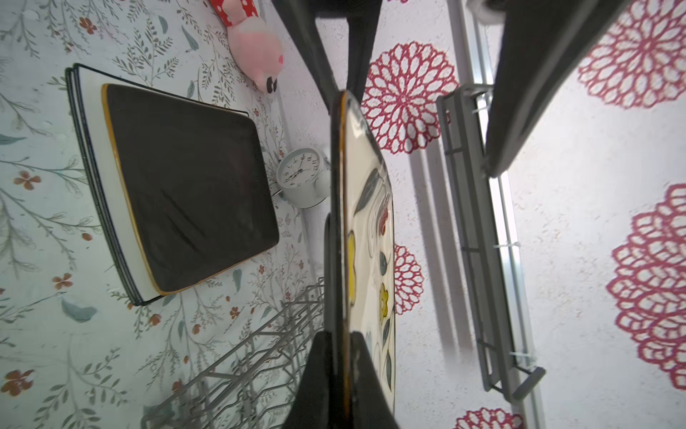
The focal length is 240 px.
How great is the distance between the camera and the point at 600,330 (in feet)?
1.399

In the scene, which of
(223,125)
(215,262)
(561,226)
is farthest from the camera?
(561,226)

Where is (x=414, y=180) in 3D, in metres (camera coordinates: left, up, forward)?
(-0.160, 0.058, 0.521)

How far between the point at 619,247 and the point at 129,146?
707mm

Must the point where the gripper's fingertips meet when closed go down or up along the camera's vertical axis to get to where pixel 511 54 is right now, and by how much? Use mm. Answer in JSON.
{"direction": "up", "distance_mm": 94}

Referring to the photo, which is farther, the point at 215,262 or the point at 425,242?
the point at 425,242

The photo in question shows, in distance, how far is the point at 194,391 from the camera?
0.954 ft

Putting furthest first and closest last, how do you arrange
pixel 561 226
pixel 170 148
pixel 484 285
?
1. pixel 561 226
2. pixel 484 285
3. pixel 170 148

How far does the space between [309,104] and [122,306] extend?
498 millimetres

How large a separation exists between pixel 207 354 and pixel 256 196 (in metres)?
0.212

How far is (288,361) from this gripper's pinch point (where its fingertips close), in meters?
0.427

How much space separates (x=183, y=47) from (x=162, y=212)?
253mm

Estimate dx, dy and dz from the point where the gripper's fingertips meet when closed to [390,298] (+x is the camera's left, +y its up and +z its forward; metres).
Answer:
(-0.038, -0.012, 0.083)

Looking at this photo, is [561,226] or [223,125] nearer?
[223,125]

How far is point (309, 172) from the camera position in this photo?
474 mm

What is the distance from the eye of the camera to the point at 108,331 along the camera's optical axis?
229 mm

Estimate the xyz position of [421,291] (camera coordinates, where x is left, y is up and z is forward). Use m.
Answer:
(-0.183, -0.176, 0.544)

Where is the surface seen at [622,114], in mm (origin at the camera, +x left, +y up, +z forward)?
(-453, 140, 384)

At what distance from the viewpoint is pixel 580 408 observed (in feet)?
1.484

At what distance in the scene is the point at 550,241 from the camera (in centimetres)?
43.9

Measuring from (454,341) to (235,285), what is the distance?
0.473m

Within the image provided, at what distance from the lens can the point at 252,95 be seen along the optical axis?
48.0 cm

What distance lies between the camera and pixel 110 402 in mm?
223

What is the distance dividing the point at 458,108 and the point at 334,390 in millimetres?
397

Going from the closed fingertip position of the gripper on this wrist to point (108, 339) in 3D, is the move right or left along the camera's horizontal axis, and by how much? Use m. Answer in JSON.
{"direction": "left", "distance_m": 0.221}

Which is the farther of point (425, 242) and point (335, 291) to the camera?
point (425, 242)

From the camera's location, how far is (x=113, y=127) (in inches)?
8.82
